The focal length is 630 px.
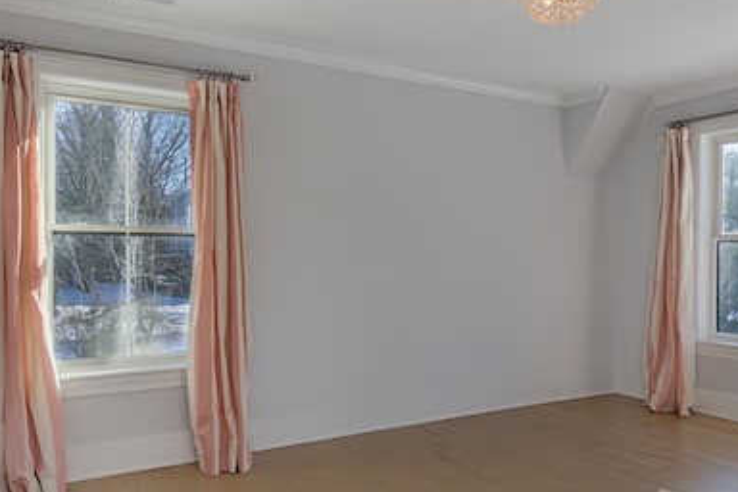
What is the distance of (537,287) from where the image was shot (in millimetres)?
5410

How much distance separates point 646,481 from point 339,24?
322 centimetres

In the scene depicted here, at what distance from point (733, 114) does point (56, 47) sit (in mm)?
4695

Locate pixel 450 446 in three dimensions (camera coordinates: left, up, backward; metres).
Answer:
(-0.55, -1.35, -4.16)

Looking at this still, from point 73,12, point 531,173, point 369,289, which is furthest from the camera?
point 531,173

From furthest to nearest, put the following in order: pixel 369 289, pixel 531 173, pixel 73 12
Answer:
pixel 531 173 → pixel 369 289 → pixel 73 12

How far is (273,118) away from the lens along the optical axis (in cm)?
416

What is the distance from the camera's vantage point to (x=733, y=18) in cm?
355

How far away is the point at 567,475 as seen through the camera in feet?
11.8

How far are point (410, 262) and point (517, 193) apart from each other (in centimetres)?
127

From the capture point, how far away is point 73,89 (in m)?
3.70

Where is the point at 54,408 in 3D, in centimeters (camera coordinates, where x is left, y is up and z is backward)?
(168, -87, -340)

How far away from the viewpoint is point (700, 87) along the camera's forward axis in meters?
4.95

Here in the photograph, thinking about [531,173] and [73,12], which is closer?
[73,12]

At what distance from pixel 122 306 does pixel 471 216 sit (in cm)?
269

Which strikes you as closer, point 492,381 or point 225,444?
point 225,444

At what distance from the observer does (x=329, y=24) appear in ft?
12.4

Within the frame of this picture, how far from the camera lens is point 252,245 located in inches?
160

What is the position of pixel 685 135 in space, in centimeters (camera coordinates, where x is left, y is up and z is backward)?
(-255, 89, -496)

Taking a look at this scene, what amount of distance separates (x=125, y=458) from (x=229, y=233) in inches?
57.2

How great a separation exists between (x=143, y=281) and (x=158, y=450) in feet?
3.37

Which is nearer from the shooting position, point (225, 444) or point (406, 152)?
point (225, 444)

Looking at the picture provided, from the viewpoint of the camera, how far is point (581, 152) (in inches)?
215
